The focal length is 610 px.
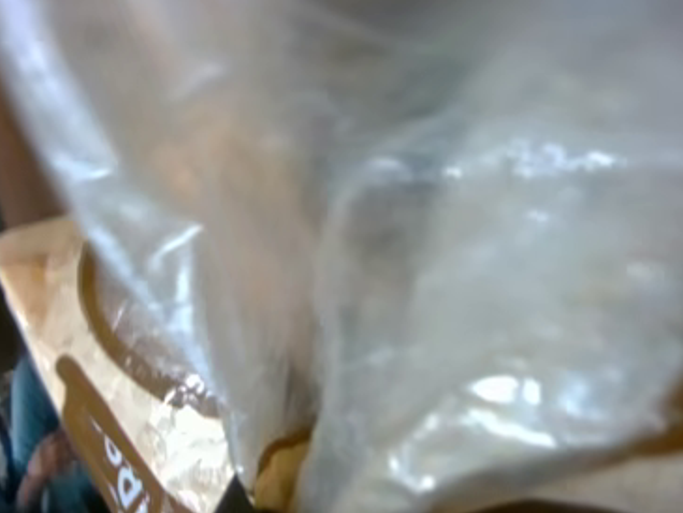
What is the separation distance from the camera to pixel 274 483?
0.08 meters

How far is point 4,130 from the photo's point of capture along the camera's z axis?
1.095 feet

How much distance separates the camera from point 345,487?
7.7cm

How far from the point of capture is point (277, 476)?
0.08 meters
